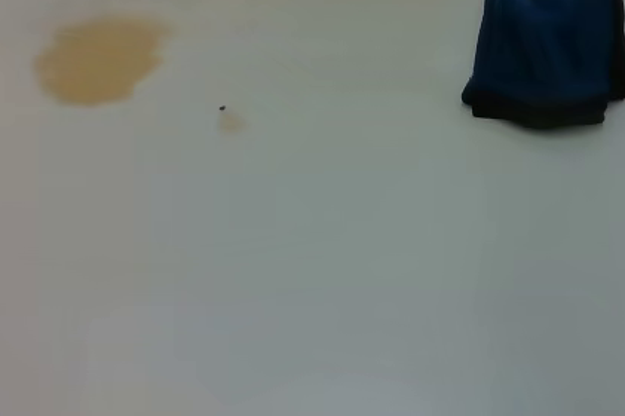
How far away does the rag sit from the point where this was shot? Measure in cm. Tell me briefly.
Estimated at 59.7 cm.
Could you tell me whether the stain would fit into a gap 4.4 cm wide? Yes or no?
No.
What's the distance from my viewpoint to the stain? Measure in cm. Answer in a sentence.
The camera is 62.5 cm from the stain.
